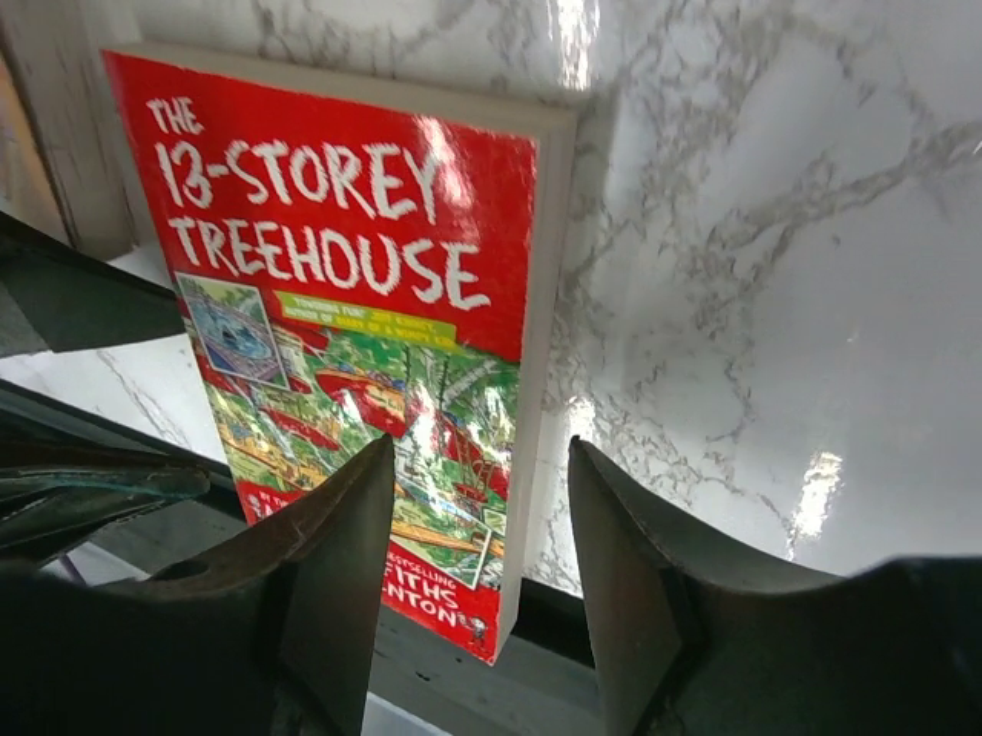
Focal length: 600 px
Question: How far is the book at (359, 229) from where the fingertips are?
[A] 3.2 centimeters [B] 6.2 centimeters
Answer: [B] 6.2 centimeters

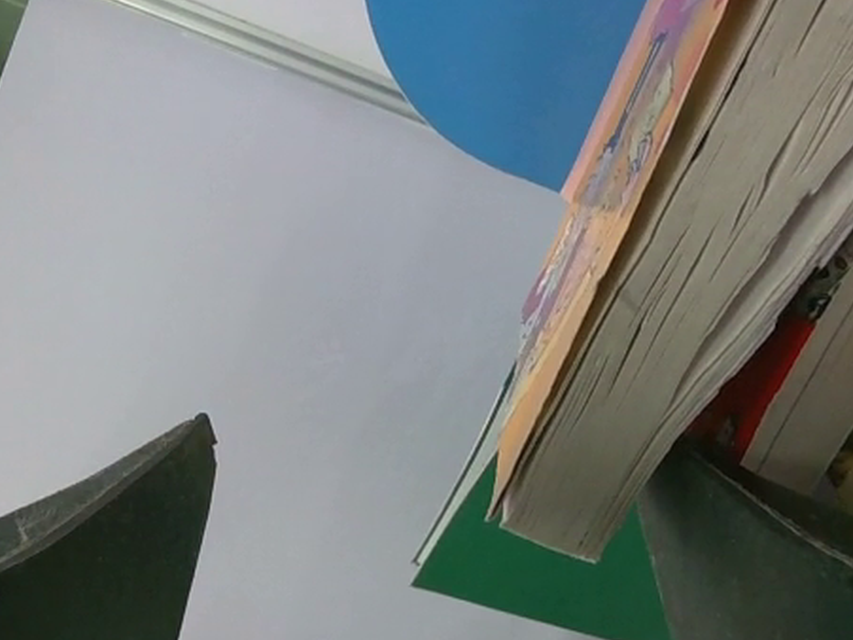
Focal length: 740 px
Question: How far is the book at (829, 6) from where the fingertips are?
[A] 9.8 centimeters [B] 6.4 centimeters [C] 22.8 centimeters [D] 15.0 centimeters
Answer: [A] 9.8 centimeters

